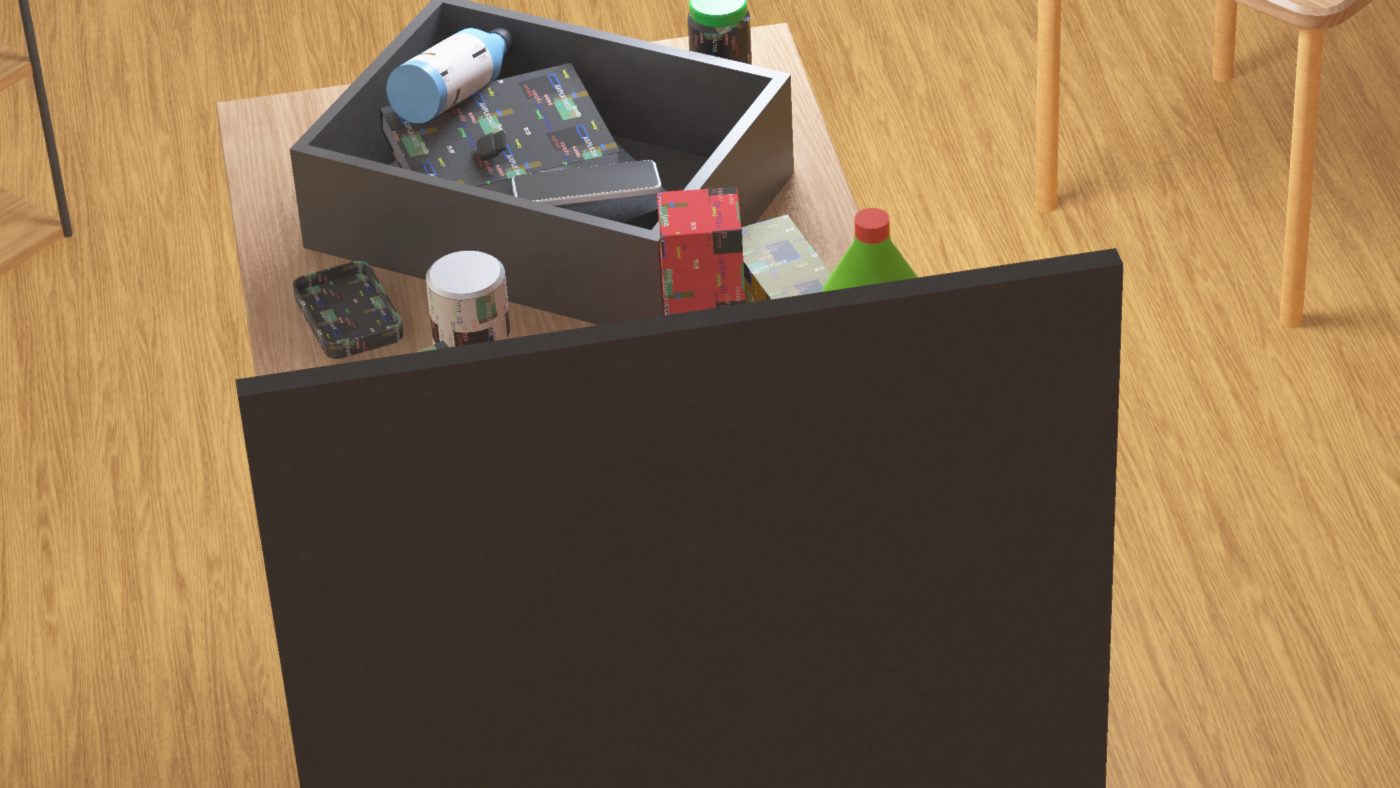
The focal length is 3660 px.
The picture puts the can at column 468, row 299 at a depth of 3.39 m.
The depth of the plug at column 491, row 145 is 3.59 m.
In the real scene, the tray at column 347, row 309 and the can at column 468, row 299 are separated by 0.21 m, point to point.
Judging by eye, the tray at column 347, row 309 is 3.56 m from the camera.
From where the picture was taken, the spot at pixel column 320, row 93 is about 3.86 m away.
The z-distance from the camera to the phone at column 589, row 183 is 3.56 m.
The estimated distance from the plug at column 491, row 145 to the phone at column 589, row 183 is 0.11 m.
Along the optical axis, the spot at pixel column 1129, row 609 is offset behind the spot at pixel column 609, row 189 by 0.55 m.
